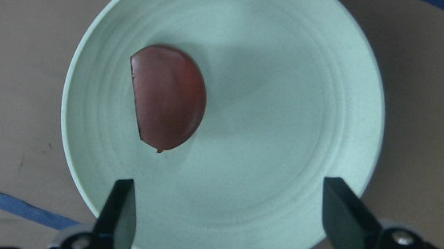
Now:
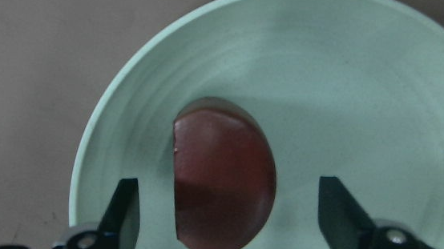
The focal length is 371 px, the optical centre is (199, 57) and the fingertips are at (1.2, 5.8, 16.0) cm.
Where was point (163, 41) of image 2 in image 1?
[119, 2]
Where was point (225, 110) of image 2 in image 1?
[167, 47]
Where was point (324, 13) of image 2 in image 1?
out of view
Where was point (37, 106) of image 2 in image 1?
[30, 64]
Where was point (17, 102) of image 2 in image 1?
[14, 61]
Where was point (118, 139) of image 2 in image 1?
[93, 80]
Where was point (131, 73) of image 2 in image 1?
[98, 27]
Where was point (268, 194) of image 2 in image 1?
[202, 102]
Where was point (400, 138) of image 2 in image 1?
[299, 64]
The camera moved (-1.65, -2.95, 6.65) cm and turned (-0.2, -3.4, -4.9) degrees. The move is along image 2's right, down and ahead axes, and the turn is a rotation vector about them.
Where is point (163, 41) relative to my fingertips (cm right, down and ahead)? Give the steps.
Match in image 1: (119, 2)
Lens distortion: small
With the camera's turn undone = (119, 2) rotated by (0.2, 3.4, 4.9) degrees = (147, -4)
Shift in y = -4 - 41 = -45 px
Pixels from centre = -4 - 57 = -61 px
Depth = (focal length * move down - pixels from centre * move ahead) / shift = (371 * (-2.95) - (-61) * 6.65) / (-45) = (-1094.45 - (-405.65)) / (-45) = -688.8 / (-45) = 15.3 cm
Right of the camera = (x - centre x) * depth / focal length = (163 - 199) * 15.3 / 371 = -1.5 cm
Down from the camera = (y - centre y) * depth / focal length = (41 - 57) * 15.3 / 371 = -0.7 cm
From the fingertips = (right, down, depth) - fingertips = (-1.5, -0.7, 15.3) - (1.2, 5.8, 16.0) = (-2.7, -6.5, -0.7) cm
Between the fingers? no
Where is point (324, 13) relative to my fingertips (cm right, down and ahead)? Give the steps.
Match in image 1: out of view, so can't triangulate
Depth by eye: about 16.3 cm
Right of the camera = (x - centre x) * depth / focal length = (324 - 199) * 16.3 / 371 = 5.5 cm
Down from the camera = (y - centre y) * depth / focal length = (13 - 57) * 16.3 / 371 = -1.9 cm
From the fingertips = (right, down, depth) - fingertips = (5.5, -1.9, 16.3) - (1.2, 5.8, 16.0) = (4.3, -7.7, 0.3) cm
Between the fingers? no
